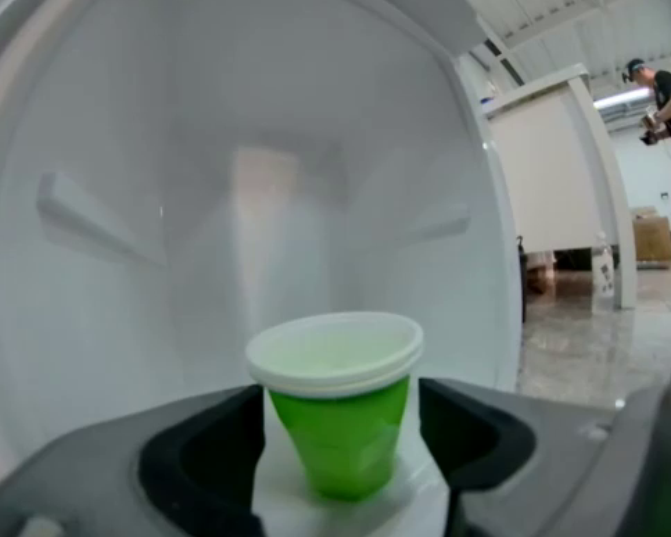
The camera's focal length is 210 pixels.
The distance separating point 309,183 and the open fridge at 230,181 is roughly 8 centimetres.
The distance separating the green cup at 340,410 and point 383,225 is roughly 19 centimetres.
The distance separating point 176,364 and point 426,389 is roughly 18 centimetres.
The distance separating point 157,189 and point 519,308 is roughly 31 centimetres.
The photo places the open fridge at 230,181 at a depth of 18 centimetres.
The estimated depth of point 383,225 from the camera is 21 centimetres.
